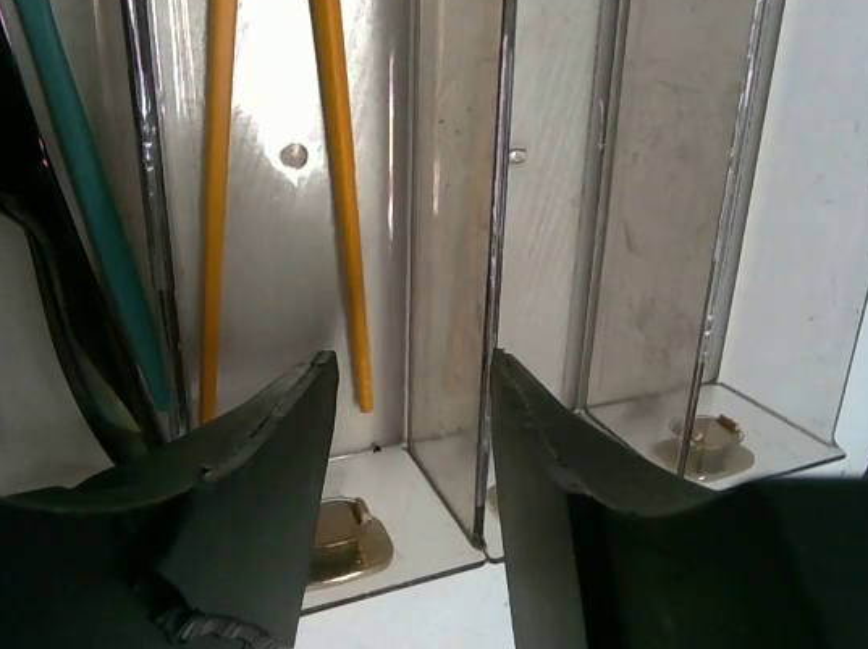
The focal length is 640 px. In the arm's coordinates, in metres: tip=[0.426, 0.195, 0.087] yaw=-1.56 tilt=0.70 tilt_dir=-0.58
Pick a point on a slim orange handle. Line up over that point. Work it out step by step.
Slim orange handle: pixel (325, 20)
Spot straight below the gripper: (329, 283)
Gap right in the picture ≈ 0.002 m
Gap up in the picture ≈ 0.081 m
Picture right, in the arm's axes = (cos(yaw), sin(yaw)) = (cos(-1.56), sin(-1.56)) = (0.011, -1.000)
Picture up, in the arm's axes = (-sin(yaw), cos(yaw)) = (1.000, 0.011)
Move = gap right · picture right + gap up · picture up = 0.002 · (0.011, -1.000) + 0.081 · (1.000, 0.011) = (0.081, -0.001) m
Goal = tip + move = (0.426, 0.195) + (0.081, -0.001) = (0.507, 0.194) m
Distance to move = √(0.081² + (-0.001)²) = 0.081 m
Lined up already (within 0.02 m)? 0.081 ≥ 0.02, so no
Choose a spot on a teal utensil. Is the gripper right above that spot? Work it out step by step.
Teal utensil: pixel (76, 129)
Spot straight below the gripper: (329, 283)
Gap right in the picture ≈ -0.066 m
Gap up in the picture ≈ 0.053 m
Picture right, in the arm's axes = (cos(yaw), sin(yaw)) = (cos(-1.56), sin(-1.56)) = (0.011, -1.000)
Picture up, in the arm's axes = (-sin(yaw), cos(yaw)) = (1.000, 0.011)
Move = gap right · picture right + gap up · picture up = -0.066 · (0.011, -1.000) + 0.053 · (1.000, 0.011) = (0.052, 0.067) m
Goal = tip + move = (0.426, 0.195) + (0.052, 0.067) = (0.478, 0.262) m
Distance to move = √(0.052² + 0.067²) = 0.085 m
Lined up (within 0.02 m)? 0.085 ≥ 0.02, so no
